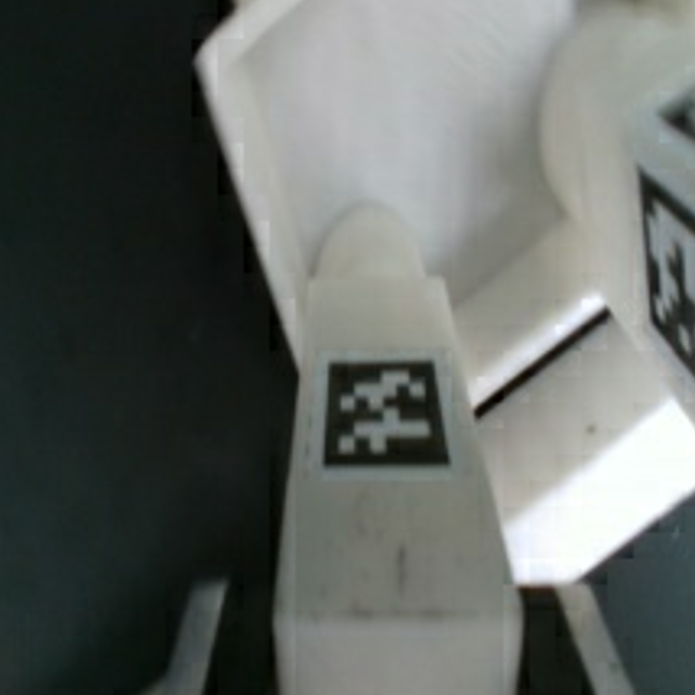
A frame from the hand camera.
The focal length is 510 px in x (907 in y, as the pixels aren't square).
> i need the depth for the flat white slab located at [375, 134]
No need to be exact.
approximately 14cm
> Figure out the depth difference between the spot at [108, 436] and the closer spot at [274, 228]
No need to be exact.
approximately 3cm
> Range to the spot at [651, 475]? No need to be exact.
approximately 14cm
